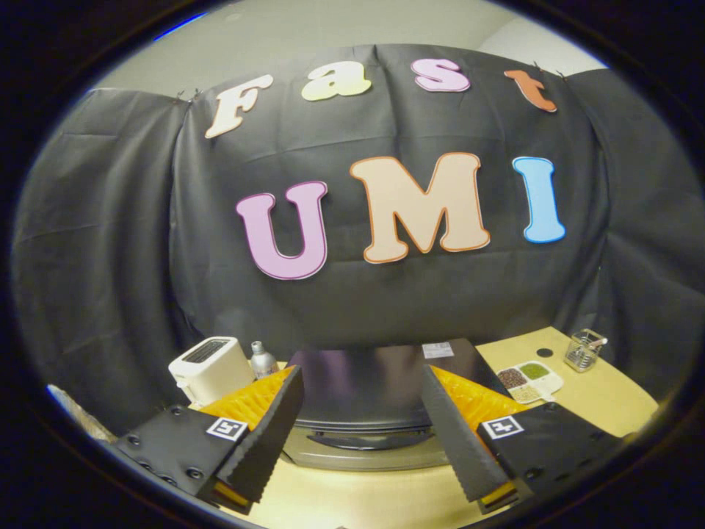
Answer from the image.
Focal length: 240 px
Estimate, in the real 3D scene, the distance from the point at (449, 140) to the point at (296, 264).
592 millimeters
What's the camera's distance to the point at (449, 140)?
544 millimeters
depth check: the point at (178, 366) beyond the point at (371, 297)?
no
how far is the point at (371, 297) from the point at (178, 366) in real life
542 millimeters
